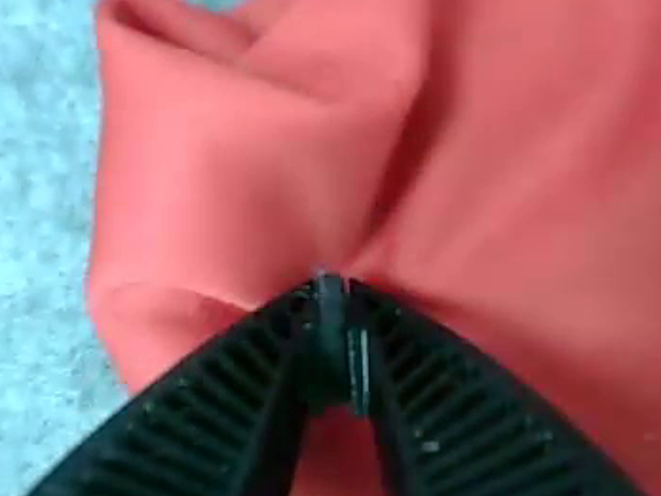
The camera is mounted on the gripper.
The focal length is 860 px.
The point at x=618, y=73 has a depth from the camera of 12 centimeters.
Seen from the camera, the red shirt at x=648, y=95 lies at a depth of 12 centimeters.
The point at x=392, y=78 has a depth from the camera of 12 centimeters.
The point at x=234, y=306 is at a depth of 13 centimeters.
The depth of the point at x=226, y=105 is 12 centimeters.
